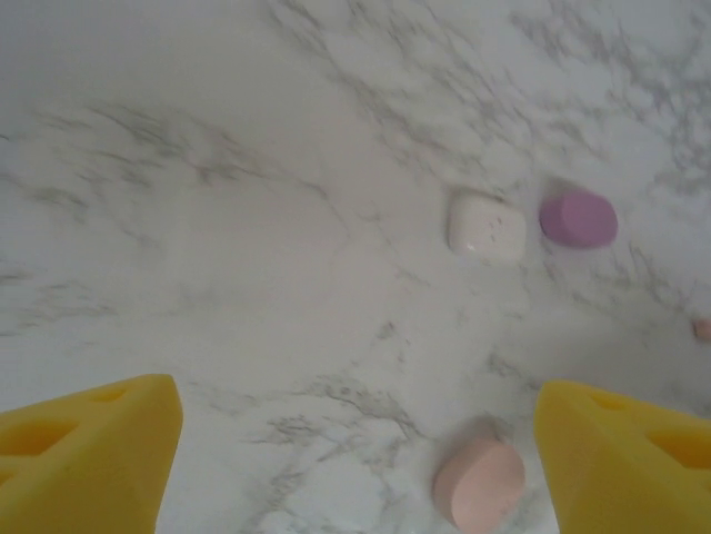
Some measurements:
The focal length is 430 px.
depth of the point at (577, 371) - 33 cm
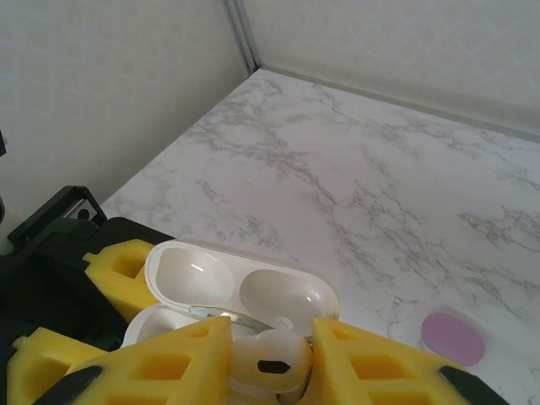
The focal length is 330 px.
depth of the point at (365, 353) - 7 cm
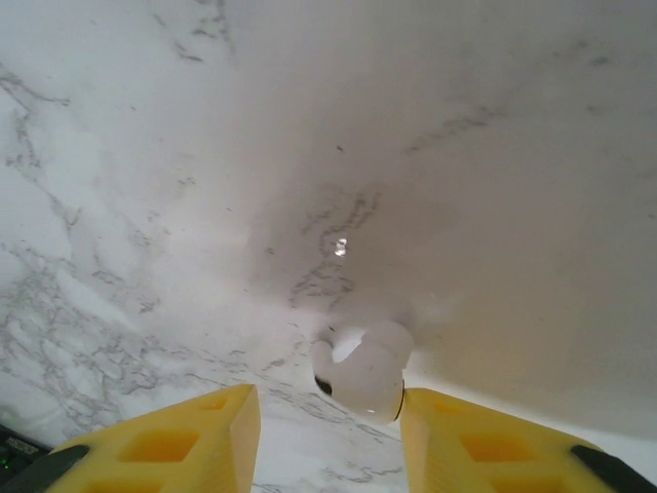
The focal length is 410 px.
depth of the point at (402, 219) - 8 cm
